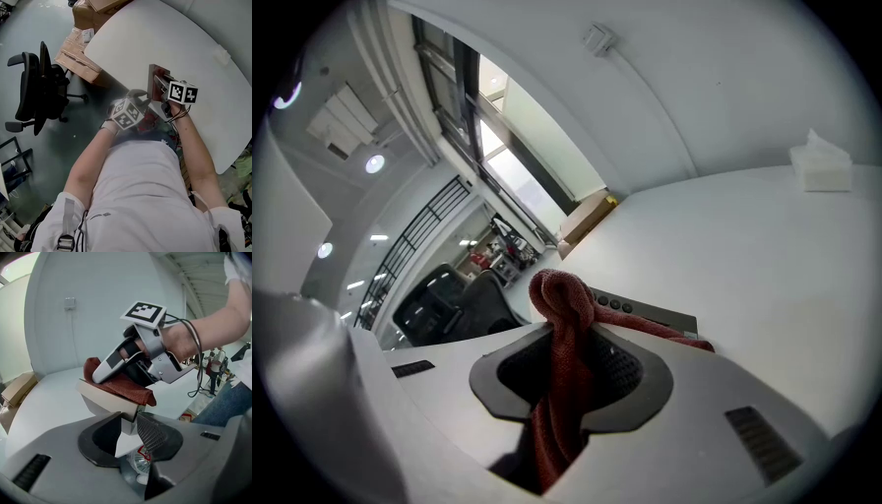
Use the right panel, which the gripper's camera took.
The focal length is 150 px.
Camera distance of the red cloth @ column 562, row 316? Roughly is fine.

4 inches

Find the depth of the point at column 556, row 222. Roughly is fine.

121 inches

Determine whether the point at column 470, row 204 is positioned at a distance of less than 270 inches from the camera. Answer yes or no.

yes

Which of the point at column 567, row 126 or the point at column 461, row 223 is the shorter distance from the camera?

the point at column 567, row 126

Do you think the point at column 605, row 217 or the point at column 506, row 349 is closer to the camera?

the point at column 506, row 349

